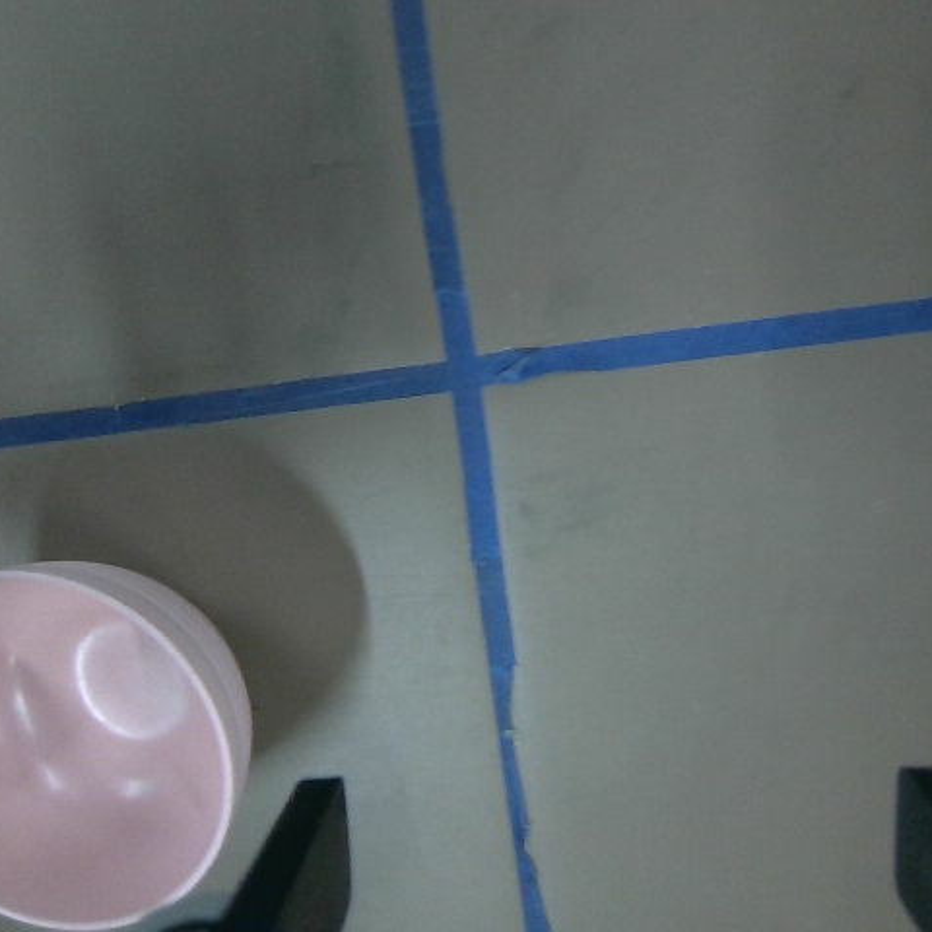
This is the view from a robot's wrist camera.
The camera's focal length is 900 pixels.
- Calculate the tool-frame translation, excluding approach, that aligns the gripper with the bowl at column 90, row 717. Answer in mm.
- left: 176 mm, then down: 47 mm
